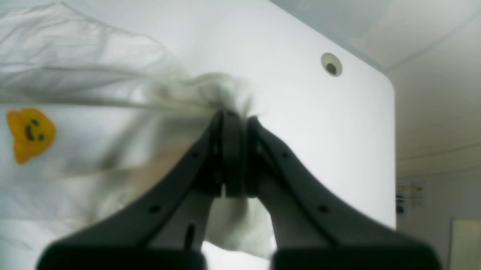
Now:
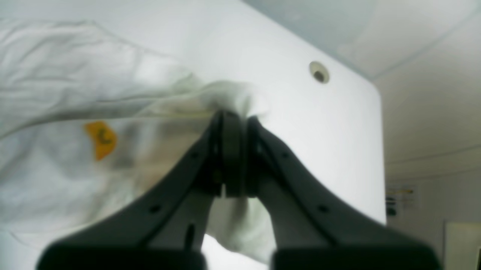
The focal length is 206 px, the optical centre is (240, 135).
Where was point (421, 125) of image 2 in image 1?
[434, 121]
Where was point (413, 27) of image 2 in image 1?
[430, 17]
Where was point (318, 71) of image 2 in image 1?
[330, 63]
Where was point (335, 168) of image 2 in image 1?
[346, 163]
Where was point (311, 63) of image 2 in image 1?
[323, 54]
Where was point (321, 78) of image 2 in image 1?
[334, 71]
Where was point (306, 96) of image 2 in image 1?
[317, 89]
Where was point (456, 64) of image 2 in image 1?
[474, 57]
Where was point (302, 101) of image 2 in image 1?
[313, 94]
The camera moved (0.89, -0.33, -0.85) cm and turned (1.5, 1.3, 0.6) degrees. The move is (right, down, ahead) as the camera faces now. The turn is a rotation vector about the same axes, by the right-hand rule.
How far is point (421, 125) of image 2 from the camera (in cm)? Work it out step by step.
Match in image 1: (434, 121)
Lens distortion: small
Corrected for the turn = (434, 121) rotated by (-1.5, -1.3, -0.6) degrees = (425, 125)
Disparity in x = 425 - 421 = 4 px, too small to triangulate
Estimated depth ~ 80.1 cm
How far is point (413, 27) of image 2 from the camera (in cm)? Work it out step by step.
Match in image 1: (430, 17)
Lens distortion: small
Corrected for the turn = (430, 17) rotated by (-1.5, -1.3, -0.6) degrees = (418, 24)
Disparity in x = 418 - 413 = 5 px, too small to triangulate
Estimated depth ~ 51.6 cm
